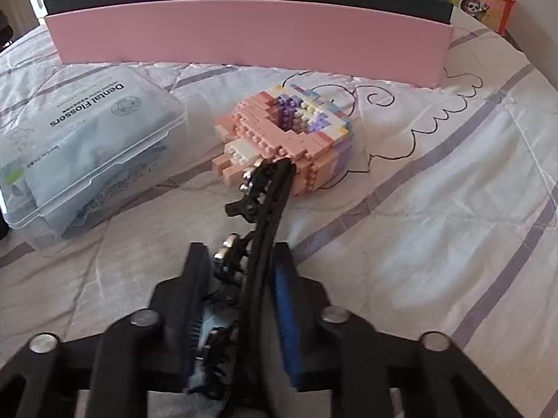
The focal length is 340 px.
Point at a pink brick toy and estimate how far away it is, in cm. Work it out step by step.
Location: (292, 122)
Endpoints: (216, 129), (352, 146)
Size in the image = sqrt((352 - 216)**2 + (146 - 129)**2) = 137 px
Physical size ~ 5.9 cm
Distance from the camera = focal length * physical size / size in the image = 340 * 5.9 / 137 = 14.6 cm
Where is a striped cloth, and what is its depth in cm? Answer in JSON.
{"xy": [490, 238], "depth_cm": 11.3}
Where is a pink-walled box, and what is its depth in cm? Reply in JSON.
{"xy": [225, 16], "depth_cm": 18.7}
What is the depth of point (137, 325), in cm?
7.3
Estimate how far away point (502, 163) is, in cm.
13.8
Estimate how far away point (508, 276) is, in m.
0.100
